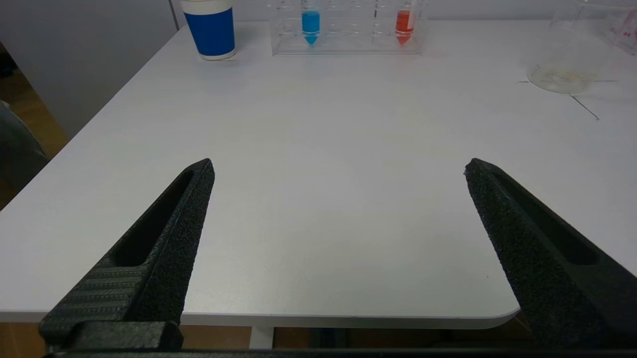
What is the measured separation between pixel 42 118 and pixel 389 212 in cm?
204.3

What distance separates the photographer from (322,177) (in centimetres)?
31.2

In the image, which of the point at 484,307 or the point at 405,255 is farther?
the point at 405,255

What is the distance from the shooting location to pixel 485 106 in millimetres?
401

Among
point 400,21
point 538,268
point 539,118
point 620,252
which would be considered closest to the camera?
point 538,268

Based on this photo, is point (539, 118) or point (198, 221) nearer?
point (198, 221)

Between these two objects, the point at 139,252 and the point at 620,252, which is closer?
the point at 139,252

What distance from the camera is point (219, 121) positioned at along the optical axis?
0.39m

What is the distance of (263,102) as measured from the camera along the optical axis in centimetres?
41.9

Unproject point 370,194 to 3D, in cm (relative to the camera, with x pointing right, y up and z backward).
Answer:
(5.0, -1.6, -29.3)

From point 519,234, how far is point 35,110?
2.28 metres

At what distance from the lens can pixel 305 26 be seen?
513 millimetres

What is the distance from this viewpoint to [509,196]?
3.77 inches

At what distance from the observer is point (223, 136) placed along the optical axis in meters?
0.36

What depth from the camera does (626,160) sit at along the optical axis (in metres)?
0.32

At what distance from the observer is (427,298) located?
221 mm

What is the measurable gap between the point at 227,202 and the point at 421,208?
0.17m

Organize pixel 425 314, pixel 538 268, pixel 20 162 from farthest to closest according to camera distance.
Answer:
pixel 20 162
pixel 425 314
pixel 538 268

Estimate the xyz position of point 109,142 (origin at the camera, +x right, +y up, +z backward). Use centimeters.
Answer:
(-23.3, 3.8, -36.2)

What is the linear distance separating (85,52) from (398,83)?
29.02 inches

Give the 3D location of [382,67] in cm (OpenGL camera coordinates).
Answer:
(10.3, 16.5, -48.6)

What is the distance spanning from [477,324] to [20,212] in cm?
39.0

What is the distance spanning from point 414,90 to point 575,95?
20.8 cm
